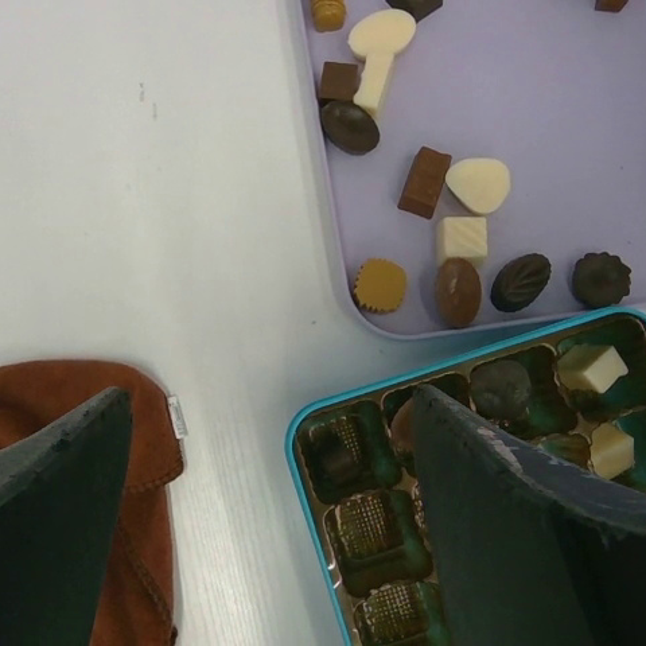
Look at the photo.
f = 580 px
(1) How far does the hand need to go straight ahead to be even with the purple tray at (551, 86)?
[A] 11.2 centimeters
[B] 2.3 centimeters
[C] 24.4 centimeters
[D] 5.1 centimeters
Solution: C
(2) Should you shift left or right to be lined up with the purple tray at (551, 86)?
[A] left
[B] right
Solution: B
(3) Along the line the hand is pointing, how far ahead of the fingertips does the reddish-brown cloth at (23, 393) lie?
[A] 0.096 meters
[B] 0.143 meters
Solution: A
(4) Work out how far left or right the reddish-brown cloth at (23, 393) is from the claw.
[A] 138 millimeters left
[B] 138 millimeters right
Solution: A
